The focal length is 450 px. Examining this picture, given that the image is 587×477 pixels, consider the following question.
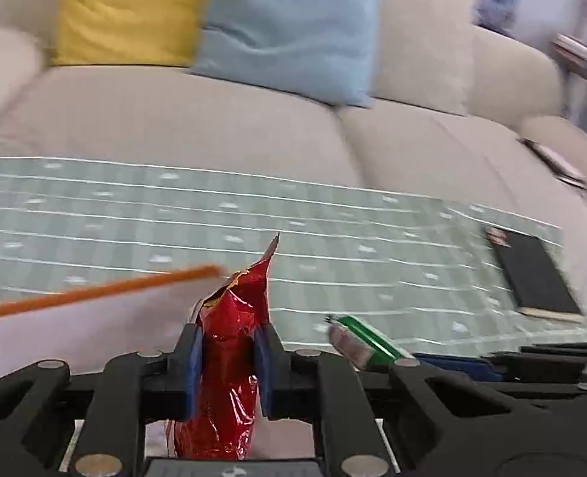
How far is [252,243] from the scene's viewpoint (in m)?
0.59

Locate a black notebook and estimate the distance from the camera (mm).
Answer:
(534, 271), 677 mm

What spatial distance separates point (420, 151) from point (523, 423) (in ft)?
3.03

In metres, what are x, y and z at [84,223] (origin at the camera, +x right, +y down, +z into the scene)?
(-0.267, -0.019, 0.540)

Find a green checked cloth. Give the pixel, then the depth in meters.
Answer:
(109, 215), 0.564 meters

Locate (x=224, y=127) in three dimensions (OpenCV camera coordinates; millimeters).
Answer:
(-125, -207, 819)

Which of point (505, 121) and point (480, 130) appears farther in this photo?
point (505, 121)

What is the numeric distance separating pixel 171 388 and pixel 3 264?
464mm

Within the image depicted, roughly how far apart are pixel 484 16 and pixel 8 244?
1499 mm

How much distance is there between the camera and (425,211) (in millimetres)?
763

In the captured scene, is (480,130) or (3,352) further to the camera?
(480,130)

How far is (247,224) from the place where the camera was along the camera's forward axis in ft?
2.03

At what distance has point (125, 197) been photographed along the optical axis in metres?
0.60

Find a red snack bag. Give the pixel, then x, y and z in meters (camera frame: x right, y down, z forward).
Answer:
[229,368], at (-0.019, 0.040, 0.133)

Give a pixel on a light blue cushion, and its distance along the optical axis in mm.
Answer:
(286, 10), 961 mm

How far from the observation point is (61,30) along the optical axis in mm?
926

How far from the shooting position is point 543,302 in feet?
2.02

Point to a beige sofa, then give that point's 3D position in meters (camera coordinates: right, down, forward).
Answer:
[171,111], at (-0.231, -0.244, 0.827)

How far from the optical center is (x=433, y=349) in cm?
50.7

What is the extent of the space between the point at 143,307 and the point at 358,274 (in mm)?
310

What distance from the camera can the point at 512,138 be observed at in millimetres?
1198

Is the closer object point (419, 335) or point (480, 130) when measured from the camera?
point (419, 335)
